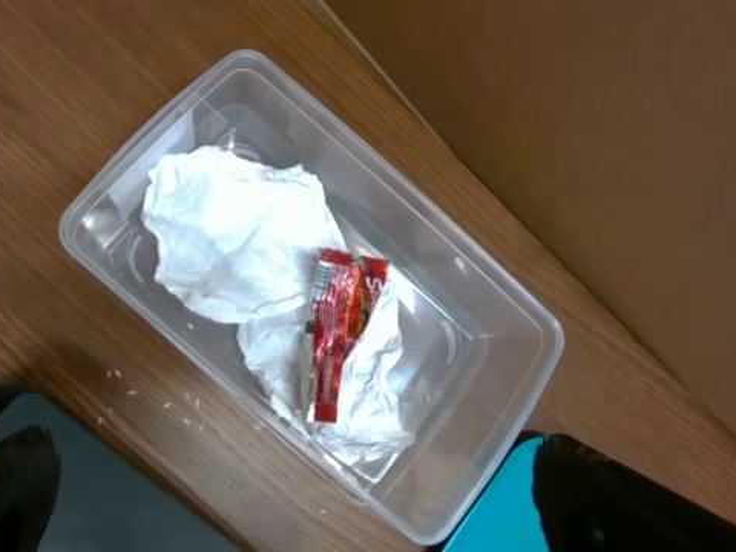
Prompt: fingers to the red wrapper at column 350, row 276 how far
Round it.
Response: 31 cm

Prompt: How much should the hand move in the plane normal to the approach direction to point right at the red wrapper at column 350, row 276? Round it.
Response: 4 cm to the right, then 10 cm down

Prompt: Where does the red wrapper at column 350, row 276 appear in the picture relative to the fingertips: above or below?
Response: above

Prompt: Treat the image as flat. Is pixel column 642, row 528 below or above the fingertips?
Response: below

